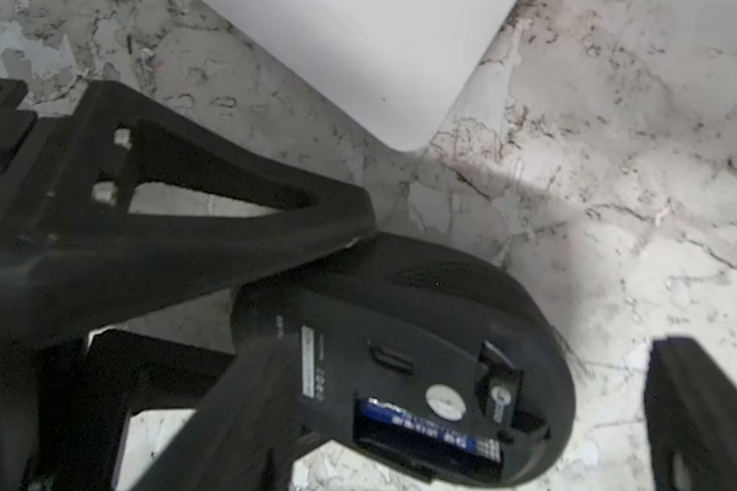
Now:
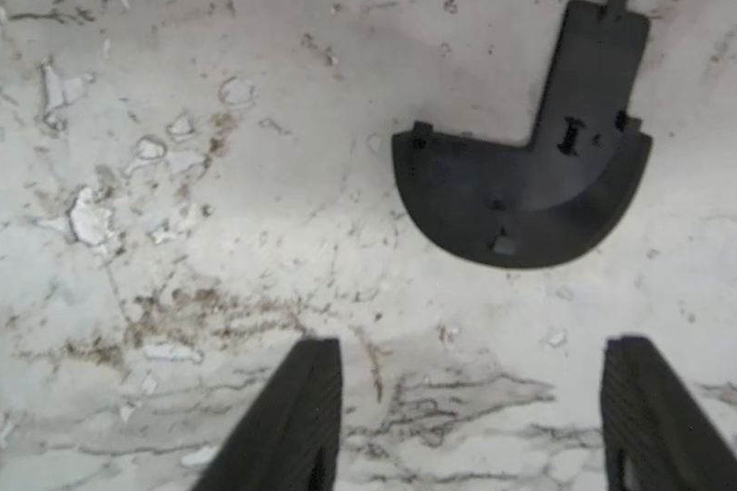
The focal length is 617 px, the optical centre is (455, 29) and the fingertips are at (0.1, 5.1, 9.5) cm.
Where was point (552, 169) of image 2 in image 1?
out of view
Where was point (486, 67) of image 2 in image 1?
out of view
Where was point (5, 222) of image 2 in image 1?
[719, 50]
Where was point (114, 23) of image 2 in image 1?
out of view
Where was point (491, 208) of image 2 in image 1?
out of view
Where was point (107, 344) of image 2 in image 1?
out of view
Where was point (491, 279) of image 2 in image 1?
out of view
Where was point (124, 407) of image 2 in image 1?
out of view
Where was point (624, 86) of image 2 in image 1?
out of view
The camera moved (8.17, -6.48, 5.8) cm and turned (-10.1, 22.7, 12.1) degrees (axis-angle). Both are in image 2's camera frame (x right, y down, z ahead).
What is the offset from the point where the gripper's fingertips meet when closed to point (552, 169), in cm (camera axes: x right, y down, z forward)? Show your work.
Match in image 1: out of view, so can't triangulate
Depth ≈ 13.0 cm
Right of the camera ≈ 2.0 cm
Down from the camera ≈ 2.7 cm
Offset = (right, down, depth) - fingertips = (2.0, 2.7, 13.0) - (0.1, 5.1, 9.5) = (1.9, -2.4, 3.5) cm
If I closed now, would that point be between the fingertips? no
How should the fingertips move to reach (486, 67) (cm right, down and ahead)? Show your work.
Match in image 1: out of view, so can't triangulate
Depth ≈ 12.5 cm
Right of the camera = (x - centre x) · depth / focal length = (486 - 455) · 12.5 / 617 = 0.6 cm
Down from the camera = (y - centre y) · depth / focal length = (67 - 29) · 12.5 / 617 = 0.8 cm
Offset = (right, down, depth) - fingertips = (0.6, 0.8, 12.5) - (0.1, 5.1, 9.5) = (0.5, -4.3, 3.0) cm
If I closed now, would that point be between the fingertips? no
